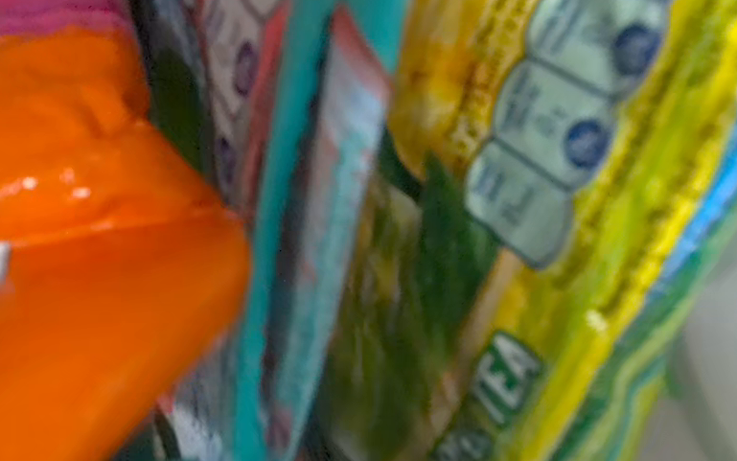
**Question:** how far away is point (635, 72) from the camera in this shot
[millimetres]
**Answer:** Looks like 64 millimetres.

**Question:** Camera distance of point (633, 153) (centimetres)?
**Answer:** I'd estimate 6.6 centimetres.

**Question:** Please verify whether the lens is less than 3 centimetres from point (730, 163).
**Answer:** no

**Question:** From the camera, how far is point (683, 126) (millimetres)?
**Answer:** It's about 64 millimetres away.

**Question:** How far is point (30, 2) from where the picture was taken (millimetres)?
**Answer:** Estimated at 71 millimetres.

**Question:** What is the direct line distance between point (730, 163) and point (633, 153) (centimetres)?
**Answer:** Estimated: 0.8 centimetres.

